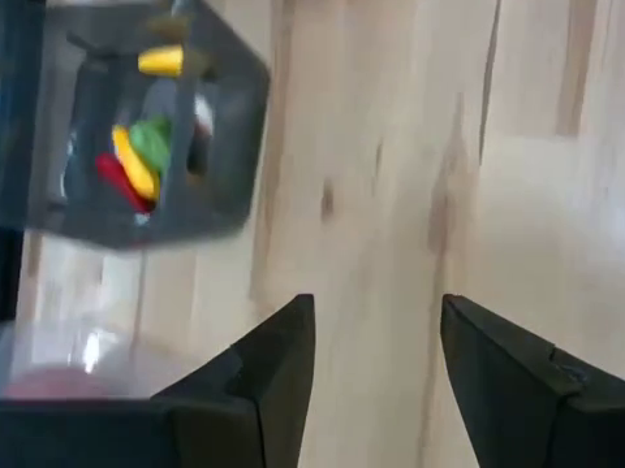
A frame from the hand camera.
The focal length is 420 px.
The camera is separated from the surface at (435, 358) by 222 mm.
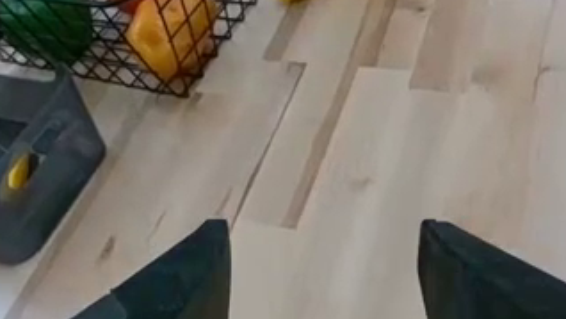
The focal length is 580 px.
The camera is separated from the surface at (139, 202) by 426 mm.
